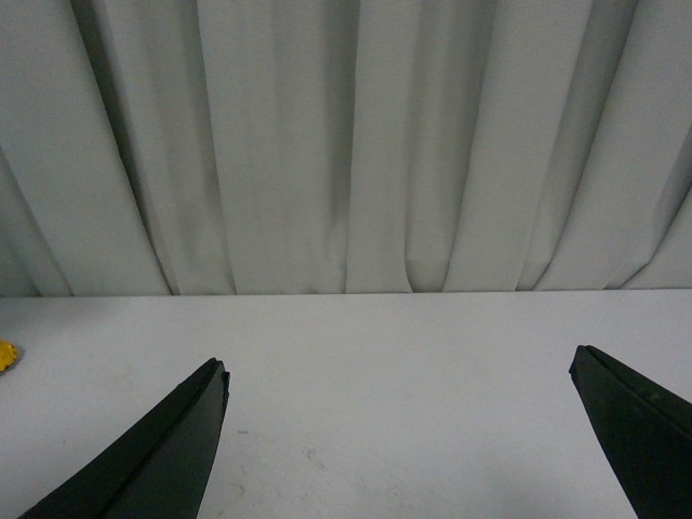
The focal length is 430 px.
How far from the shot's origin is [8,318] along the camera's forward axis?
542 mm

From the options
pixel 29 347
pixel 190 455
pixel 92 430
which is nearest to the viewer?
pixel 190 455

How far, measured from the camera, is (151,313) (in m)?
0.55

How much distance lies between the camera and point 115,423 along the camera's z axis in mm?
407

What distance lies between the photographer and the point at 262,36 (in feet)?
1.25

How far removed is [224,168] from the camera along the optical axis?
456mm

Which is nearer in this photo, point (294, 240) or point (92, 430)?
point (92, 430)

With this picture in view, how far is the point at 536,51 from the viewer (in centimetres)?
38.9

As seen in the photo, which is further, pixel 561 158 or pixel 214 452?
pixel 561 158

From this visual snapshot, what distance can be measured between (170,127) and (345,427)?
13.78 inches

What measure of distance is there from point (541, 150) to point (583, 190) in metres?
0.08

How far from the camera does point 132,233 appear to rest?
514 mm

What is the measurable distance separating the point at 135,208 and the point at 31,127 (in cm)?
12.4

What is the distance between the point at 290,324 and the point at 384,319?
0.385 feet

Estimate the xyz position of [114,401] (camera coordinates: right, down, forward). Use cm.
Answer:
(-23.4, 13.8, 43.1)

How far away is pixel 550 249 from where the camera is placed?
545 mm

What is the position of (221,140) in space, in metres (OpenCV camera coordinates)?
(-0.127, -0.127, 0.437)

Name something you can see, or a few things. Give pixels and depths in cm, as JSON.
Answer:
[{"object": "beetle toy", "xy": [4, 354], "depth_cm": 46.7}]
